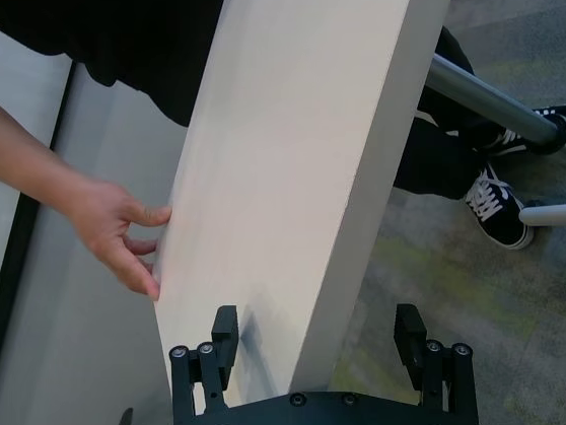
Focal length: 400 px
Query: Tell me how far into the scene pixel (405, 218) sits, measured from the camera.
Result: Looking through the camera, pixel (405, 218) is about 122.6 centimeters away.
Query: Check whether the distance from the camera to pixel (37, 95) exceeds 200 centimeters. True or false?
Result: false
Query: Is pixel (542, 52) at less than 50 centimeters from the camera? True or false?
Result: false
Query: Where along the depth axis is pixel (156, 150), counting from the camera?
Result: The estimated depth of pixel (156, 150) from the camera is 132.4 centimeters.
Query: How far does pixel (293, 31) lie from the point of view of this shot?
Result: The distance between the lens and pixel (293, 31) is 20.8 centimeters.
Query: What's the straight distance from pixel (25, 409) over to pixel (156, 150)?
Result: Between pixel (25, 409) and pixel (156, 150), the distance is 95.9 centimeters.
